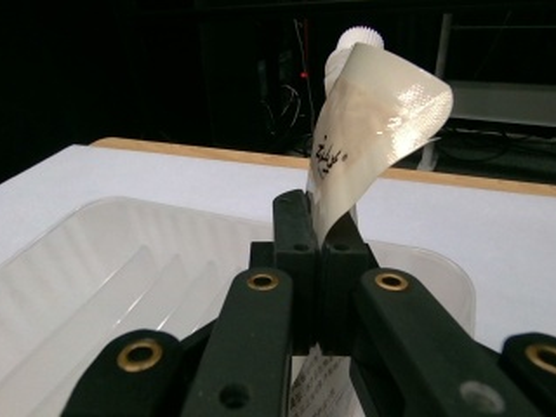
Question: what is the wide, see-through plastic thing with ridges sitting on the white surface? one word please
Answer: tray

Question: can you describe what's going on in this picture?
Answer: a dark gripper is pinching a shiny, pale beige flap with dark handwriting on it, and a white ribbed cap shows behind the flap. below is a translucent plastic tray on a white-covered table with a wooden edge. the background is mostly dark, with some wires visible.

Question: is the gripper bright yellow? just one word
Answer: no

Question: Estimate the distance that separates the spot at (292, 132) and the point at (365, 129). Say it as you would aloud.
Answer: two hundred two centimetres

